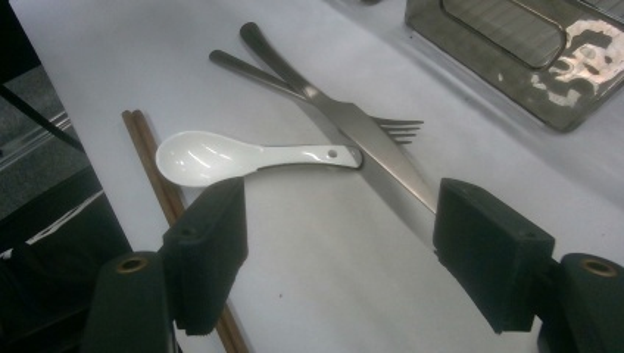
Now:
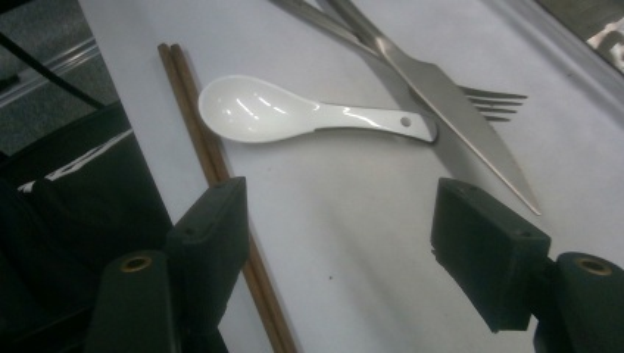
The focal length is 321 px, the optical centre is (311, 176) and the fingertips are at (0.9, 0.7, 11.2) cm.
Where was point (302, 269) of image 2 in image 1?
[256, 292]
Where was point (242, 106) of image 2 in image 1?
[193, 157]
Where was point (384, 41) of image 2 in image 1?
[311, 89]
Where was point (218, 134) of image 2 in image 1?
[175, 183]
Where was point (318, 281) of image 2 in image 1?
[270, 299]
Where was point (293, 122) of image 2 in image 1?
[239, 165]
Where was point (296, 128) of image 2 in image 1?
[242, 170]
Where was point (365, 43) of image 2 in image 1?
[296, 91]
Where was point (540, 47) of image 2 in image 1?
[442, 79]
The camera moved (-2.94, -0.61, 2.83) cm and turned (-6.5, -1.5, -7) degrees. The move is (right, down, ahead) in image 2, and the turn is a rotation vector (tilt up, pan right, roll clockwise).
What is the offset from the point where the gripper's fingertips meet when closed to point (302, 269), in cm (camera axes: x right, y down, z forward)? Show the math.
Match in image 1: (256, 292)
Lens distortion: small
With the camera's turn undone = (256, 292) rotated by (6.5, 1.5, 7) degrees = (255, 245)
Shift in x = 255 - 302 = -47 px
Pixels from centre = 255 - 311 = -56 px
Depth = (focal length * move right - pixels from centre * move ahead) / shift = (321 * (-2.94) - (-56) * 2.83) / (-47) = (-943.74 - (-158.48)) / (-47) = -785.26 / (-47) = 16.7 cm
Right of the camera = (x - centre x) * depth / focal length = (302 - 311) * 16.7 / 321 = -0.5 cm
Down from the camera = (y - centre y) * depth / focal length = (269 - 176) * 16.7 / 321 = 4.8 cm
From the fingertips = (right, down, depth) - fingertips = (-0.5, 4.8, 16.7) - (0.9, 0.7, 11.2) = (-1.4, 4.1, 5.5) cm
Between the fingers? no
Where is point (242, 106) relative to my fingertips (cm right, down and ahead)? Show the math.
Match in image 1: (193, 157)
Lens distortion: small
With the camera's turn undone = (193, 157) rotated by (6.5, 1.5, 7) degrees = (206, 107)
Shift in x = 206 - 242 = -36 px
Pixels from centre = 206 - 311 = -105 px
Depth = (focal length * move right - pixels from centre * move ahead) / shift = (321 * (-2.94) - (-105) * 2.83) / (-36) = (-943.74 - (-297.15)) / (-36) = -646.59 / (-36) = 18.0 cm
Right of the camera = (x - centre x) * depth / focal length = (242 - 311) * 18.0 / 321 = -3.9 cm
Down from the camera = (y - centre y) * depth / focal length = (106 - 176) * 18.0 / 321 = -3.9 cm
From the fingertips = (right, down, depth) - fingertips = (-3.9, -3.9, 18.0) - (0.9, 0.7, 11.2) = (-4.8, -4.6, 6.8) cm
Between the fingers? no
